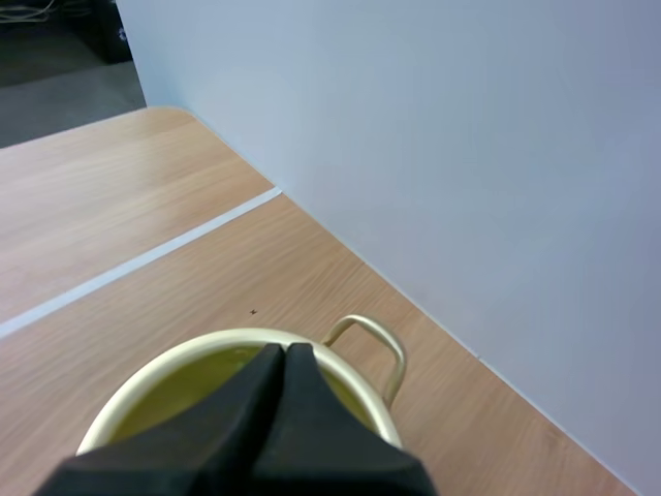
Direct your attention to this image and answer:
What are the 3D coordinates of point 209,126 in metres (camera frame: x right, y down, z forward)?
(-0.153, -0.155, 0.493)

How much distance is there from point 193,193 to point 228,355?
0.229 m

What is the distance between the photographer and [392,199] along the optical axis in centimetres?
31.8

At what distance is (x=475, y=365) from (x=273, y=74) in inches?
11.98

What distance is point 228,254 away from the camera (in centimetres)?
37.2

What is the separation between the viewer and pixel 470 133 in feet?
0.778

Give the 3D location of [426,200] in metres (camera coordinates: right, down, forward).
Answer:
(0.068, -0.037, 0.292)

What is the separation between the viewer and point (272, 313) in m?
0.339

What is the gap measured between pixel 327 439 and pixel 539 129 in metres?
0.204

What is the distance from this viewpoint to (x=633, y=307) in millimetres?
217

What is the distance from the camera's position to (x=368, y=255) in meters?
0.382

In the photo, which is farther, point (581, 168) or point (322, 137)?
point (322, 137)

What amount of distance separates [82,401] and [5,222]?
0.198m

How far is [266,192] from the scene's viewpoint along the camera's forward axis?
43.5 cm

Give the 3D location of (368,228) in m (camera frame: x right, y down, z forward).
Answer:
(0.032, -0.021, 0.361)

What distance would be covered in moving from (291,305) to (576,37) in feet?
0.868

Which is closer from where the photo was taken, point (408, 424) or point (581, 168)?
point (581, 168)

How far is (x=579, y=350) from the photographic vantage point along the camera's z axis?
258 mm

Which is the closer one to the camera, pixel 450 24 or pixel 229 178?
pixel 450 24

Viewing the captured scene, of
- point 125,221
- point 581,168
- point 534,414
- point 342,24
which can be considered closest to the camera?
point 581,168

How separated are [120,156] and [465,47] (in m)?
0.380

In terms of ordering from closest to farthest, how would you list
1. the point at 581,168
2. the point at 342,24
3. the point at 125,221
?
the point at 581,168 → the point at 342,24 → the point at 125,221

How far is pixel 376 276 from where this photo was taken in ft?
1.250
